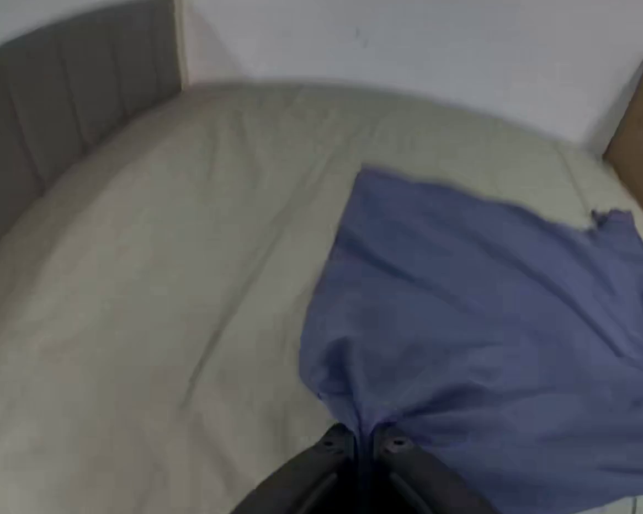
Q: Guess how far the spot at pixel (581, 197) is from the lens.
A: It's 0.526 m away.
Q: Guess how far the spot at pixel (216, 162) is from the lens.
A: It's 0.508 m away.
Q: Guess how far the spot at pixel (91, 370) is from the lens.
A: It's 0.242 m away.
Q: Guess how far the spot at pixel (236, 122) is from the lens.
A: It's 0.647 m away.
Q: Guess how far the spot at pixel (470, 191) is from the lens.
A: It's 0.463 m away.
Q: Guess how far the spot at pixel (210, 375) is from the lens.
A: It's 0.247 m away.
